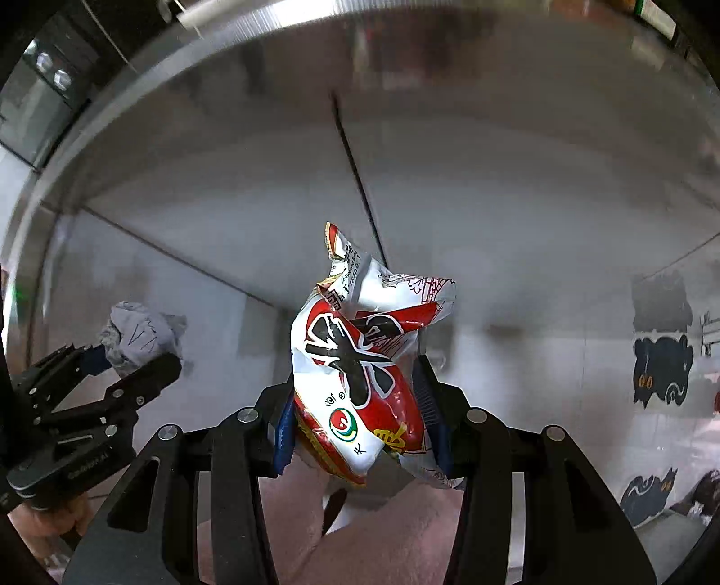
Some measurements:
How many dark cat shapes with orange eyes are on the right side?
Two
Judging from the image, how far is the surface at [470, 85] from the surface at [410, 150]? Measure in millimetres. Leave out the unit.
58
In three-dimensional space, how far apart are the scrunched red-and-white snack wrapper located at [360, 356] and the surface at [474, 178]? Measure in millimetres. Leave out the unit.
142
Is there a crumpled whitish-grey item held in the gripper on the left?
Yes, the gripper on the left is holding one.
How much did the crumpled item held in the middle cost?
The photo can't show its price.
